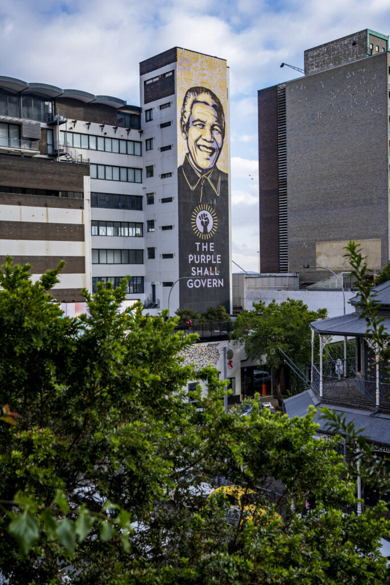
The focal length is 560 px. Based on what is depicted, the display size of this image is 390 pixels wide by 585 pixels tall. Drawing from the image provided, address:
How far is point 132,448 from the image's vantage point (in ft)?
32.2

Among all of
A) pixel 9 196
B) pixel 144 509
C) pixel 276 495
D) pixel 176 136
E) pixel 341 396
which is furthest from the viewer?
pixel 176 136

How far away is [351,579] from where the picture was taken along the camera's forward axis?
398 inches

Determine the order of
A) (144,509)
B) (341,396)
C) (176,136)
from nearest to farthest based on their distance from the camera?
(144,509)
(341,396)
(176,136)

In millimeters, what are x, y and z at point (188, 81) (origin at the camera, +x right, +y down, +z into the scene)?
(-779, -23972, 63281)

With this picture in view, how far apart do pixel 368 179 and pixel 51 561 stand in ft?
219

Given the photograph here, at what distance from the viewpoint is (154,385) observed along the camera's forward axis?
11.4 metres

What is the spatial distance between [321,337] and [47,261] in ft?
117

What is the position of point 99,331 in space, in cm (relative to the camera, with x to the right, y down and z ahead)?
(-184, 76, 1076)

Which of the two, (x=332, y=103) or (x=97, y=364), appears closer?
(x=97, y=364)

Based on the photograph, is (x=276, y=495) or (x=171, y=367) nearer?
(x=171, y=367)

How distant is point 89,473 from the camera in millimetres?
10148

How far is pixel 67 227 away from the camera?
53812mm

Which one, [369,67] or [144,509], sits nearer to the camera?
[144,509]

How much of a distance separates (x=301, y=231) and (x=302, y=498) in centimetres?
6707

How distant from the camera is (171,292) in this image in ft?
212

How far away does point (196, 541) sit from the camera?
10.3 metres

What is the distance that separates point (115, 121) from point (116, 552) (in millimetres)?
61758

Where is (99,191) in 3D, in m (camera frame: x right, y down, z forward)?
(-10.88, -11.56, 63.53)

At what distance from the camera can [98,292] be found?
37.6 feet

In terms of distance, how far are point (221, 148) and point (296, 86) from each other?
18032mm

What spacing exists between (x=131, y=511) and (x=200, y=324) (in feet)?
123

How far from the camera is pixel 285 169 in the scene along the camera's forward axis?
78812 mm
